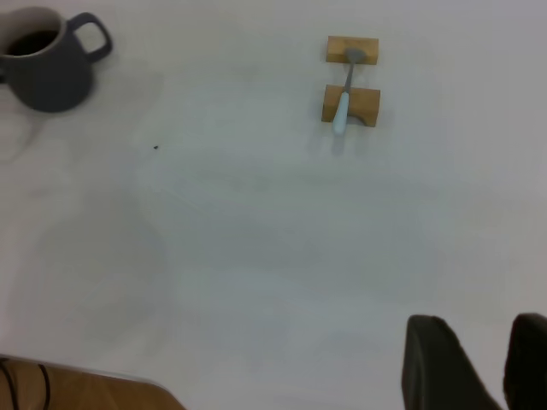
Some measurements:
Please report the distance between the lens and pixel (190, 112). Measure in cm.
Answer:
That's 60.4 cm.
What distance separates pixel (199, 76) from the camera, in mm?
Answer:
The camera is 632 mm from pixel (199, 76).
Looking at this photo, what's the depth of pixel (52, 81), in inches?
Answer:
22.1 in from the camera.
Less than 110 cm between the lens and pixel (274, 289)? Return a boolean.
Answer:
True
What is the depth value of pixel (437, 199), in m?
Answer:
Maybe 0.543 m.
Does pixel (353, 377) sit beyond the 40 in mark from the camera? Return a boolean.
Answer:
False
